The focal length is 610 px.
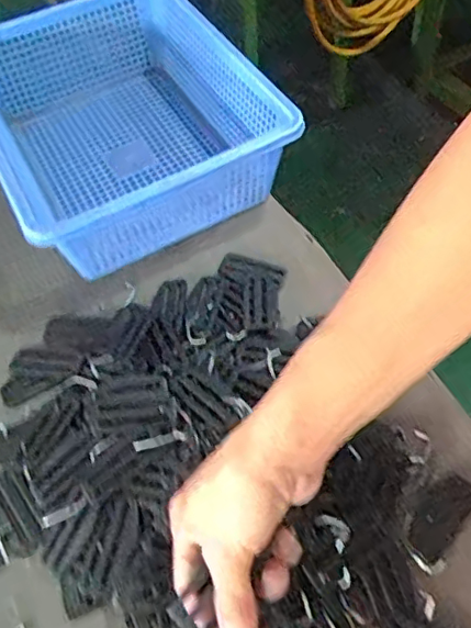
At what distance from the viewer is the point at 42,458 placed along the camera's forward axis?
0.451m

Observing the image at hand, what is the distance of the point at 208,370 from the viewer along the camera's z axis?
1.547 feet

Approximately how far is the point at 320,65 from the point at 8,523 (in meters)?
1.406

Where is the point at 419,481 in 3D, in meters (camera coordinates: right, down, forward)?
(0.126, 0.113, 0.431)

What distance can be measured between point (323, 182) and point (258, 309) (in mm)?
1105

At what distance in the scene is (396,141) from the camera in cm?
154.8

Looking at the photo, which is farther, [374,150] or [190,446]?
[374,150]

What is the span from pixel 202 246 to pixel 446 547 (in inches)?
12.15

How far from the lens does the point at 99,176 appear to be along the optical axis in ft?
1.990

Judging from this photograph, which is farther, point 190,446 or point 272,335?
point 272,335

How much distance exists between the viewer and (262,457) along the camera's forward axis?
1.002 feet

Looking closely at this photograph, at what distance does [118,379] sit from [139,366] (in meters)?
0.020

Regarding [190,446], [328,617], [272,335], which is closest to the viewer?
[328,617]

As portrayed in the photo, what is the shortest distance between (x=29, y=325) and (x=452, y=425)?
34.6 cm

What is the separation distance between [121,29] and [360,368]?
1.744 ft

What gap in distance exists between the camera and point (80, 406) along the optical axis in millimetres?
460

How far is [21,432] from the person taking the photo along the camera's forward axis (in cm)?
46.7

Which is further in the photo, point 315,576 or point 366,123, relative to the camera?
point 366,123

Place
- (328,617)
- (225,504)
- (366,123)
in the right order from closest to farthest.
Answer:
(225,504) → (328,617) → (366,123)

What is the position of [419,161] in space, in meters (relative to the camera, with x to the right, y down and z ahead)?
(0.489, -0.403, 1.586)

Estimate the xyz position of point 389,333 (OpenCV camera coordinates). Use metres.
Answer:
(0.075, 0.009, 0.302)

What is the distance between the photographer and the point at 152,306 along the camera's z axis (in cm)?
51.7

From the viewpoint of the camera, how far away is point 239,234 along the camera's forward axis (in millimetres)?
570
